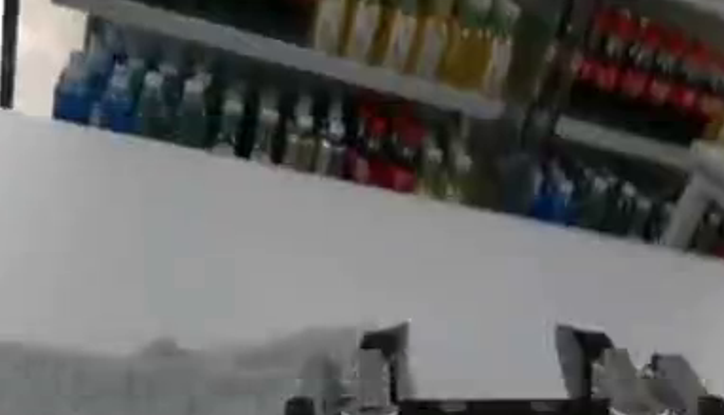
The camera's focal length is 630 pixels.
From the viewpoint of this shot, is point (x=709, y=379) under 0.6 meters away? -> Yep
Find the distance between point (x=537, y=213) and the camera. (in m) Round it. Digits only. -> 1.4
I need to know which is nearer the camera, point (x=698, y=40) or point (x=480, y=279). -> point (x=480, y=279)
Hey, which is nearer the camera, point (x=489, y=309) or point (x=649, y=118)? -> point (x=489, y=309)
